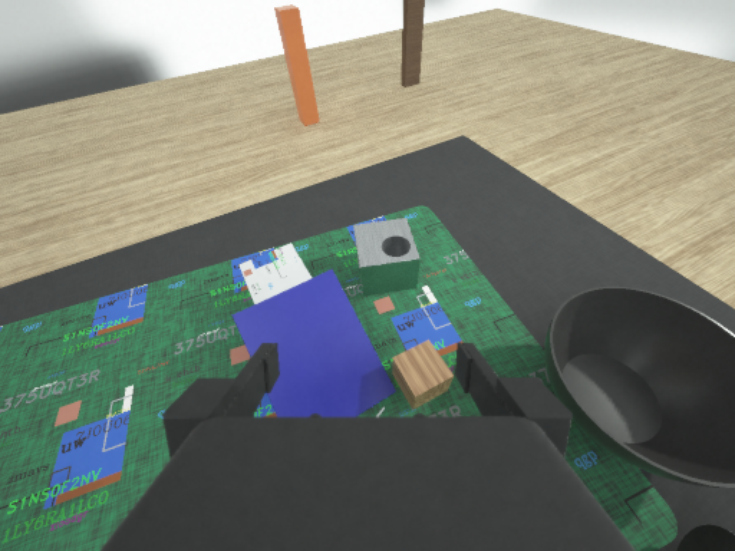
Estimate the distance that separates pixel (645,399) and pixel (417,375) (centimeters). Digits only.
18
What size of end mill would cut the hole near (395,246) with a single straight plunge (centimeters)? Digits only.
3
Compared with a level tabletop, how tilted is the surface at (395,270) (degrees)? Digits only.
90
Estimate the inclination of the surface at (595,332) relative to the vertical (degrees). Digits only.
36
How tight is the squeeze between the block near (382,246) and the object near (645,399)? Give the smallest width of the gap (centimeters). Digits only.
12
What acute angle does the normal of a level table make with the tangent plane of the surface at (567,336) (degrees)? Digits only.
34
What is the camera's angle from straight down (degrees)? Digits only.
39
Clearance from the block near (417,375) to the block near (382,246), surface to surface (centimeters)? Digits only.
8
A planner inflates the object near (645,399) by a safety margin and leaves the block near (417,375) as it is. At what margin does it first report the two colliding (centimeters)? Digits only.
7
